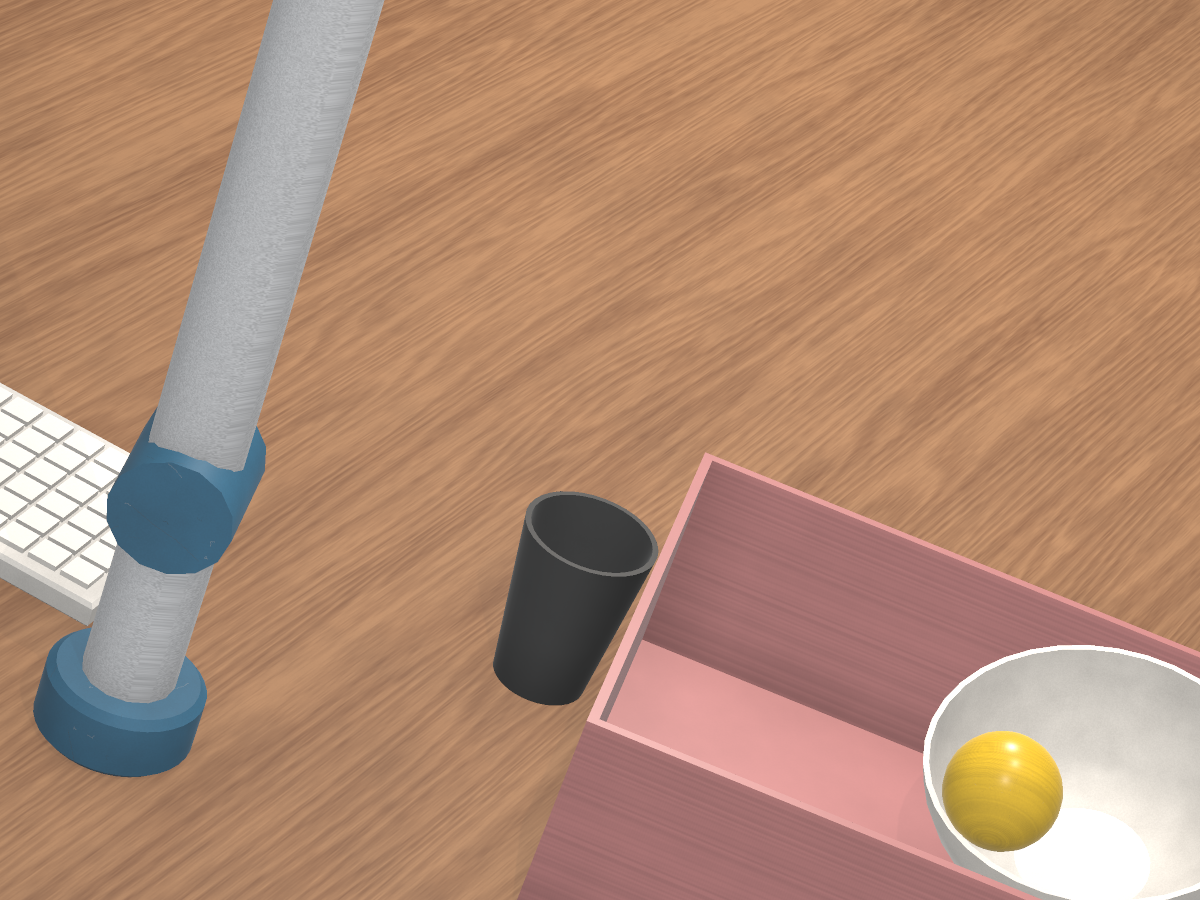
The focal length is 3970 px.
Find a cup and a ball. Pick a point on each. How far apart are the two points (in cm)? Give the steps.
Cup: pixel (569, 593), depth ≈ 196.0 cm
Ball: pixel (1002, 791), depth ≈ 184.2 cm
Difference in the image plane ≈ 22.0 cm
Depth difference = 196.0 - 184.2 = 11.8 cm
Total distance = √(difference in the image plane² + depth difference²) = √(22.0² + 11.8²) = 25.0 cm
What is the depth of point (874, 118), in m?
2.674
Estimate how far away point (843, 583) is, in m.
2.032
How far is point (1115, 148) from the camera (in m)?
2.751
